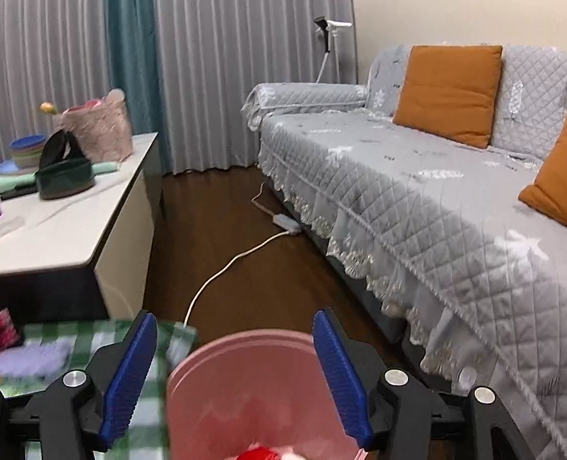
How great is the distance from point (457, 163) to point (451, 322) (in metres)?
0.45

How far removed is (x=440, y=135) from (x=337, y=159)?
1.804 feet

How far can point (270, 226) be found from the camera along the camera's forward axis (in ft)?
4.53

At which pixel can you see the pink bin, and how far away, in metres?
(266, 423), 0.476 metres

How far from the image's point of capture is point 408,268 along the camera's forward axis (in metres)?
0.58

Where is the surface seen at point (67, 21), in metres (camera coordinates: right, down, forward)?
(-1.358, -1.426, 1.434)

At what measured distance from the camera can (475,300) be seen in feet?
1.35

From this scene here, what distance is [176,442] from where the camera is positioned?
32.6 centimetres

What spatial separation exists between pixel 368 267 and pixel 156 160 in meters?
0.95

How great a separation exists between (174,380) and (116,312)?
152 mm

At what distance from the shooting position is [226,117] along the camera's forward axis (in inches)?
82.23

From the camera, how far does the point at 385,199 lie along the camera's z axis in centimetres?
64.3

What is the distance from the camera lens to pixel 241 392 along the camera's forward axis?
17.06 inches

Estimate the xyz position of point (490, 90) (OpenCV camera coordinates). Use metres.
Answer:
(0.765, -0.494, 0.899)

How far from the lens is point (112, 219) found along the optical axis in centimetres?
46.3

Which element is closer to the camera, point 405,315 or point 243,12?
point 405,315

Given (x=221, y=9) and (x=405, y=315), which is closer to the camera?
(x=405, y=315)

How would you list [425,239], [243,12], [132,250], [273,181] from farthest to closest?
1. [243,12]
2. [273,181]
3. [132,250]
4. [425,239]
